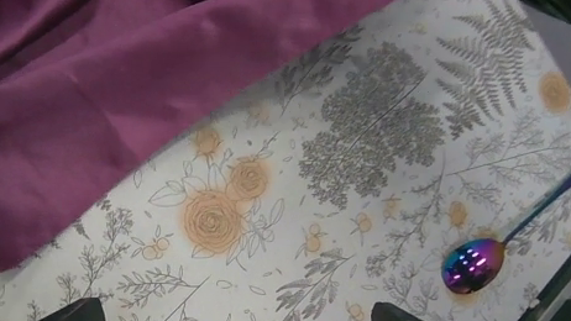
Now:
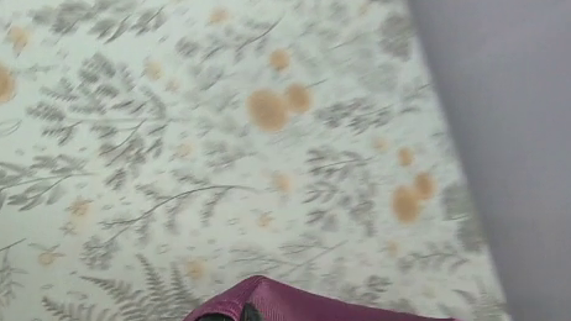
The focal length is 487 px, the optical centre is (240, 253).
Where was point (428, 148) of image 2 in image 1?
out of view
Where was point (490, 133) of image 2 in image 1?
out of view
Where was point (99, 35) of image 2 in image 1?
out of view
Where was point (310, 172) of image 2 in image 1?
out of view
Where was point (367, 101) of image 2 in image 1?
out of view
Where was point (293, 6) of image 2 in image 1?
out of view
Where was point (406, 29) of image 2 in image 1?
out of view
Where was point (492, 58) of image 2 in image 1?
out of view
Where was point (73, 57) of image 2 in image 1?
out of view
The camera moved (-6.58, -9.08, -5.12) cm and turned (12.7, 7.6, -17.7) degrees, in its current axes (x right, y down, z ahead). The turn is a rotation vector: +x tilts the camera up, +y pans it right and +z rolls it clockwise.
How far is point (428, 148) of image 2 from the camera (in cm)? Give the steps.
Same point in image 1: out of view, so can't triangulate
Depth by eye ≈ 53.9 cm
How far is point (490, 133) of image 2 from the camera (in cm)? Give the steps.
Same point in image 1: out of view, so can't triangulate
Depth by eye ≈ 56.7 cm
